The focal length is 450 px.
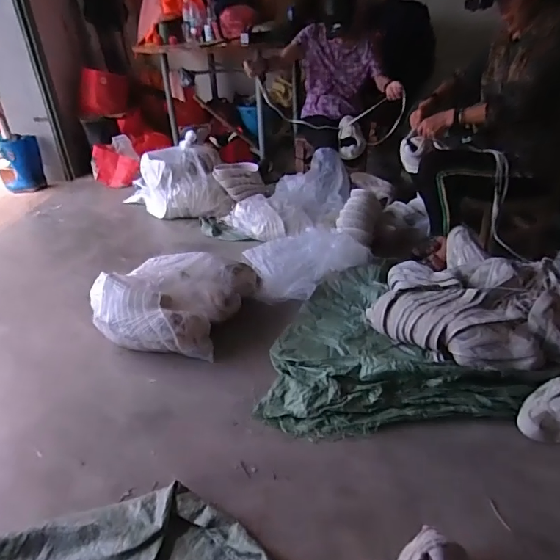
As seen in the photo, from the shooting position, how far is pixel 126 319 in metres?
1.365

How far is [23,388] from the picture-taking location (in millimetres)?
1337

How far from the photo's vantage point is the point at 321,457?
3.573ft

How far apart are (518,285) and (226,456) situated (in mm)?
1100

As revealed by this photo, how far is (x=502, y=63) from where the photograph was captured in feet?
5.339

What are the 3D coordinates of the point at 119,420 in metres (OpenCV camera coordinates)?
(-0.424, 0.370, 1.192)

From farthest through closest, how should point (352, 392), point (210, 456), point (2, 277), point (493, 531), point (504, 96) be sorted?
point (2, 277)
point (504, 96)
point (352, 392)
point (210, 456)
point (493, 531)

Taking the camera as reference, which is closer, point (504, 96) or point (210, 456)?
point (210, 456)

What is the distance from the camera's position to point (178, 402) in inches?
48.68

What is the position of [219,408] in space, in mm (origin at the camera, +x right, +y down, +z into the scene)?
(-165, 347, 1220)

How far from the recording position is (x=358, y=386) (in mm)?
1238

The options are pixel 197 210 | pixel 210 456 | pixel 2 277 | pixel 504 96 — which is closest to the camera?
pixel 210 456

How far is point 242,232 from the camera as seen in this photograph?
225.6 centimetres

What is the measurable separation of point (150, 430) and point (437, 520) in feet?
2.330

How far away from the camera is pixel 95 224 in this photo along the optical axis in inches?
105.74

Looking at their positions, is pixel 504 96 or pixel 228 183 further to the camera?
pixel 228 183

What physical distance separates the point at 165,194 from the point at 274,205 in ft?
2.121

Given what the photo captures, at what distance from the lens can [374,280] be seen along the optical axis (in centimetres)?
175.1

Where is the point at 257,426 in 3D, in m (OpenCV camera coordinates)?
(-0.057, 0.379, 1.169)

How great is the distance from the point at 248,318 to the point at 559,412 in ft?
3.398

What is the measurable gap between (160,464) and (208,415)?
0.176 meters

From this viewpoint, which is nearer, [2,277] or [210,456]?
[210,456]

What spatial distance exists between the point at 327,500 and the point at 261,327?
768 mm
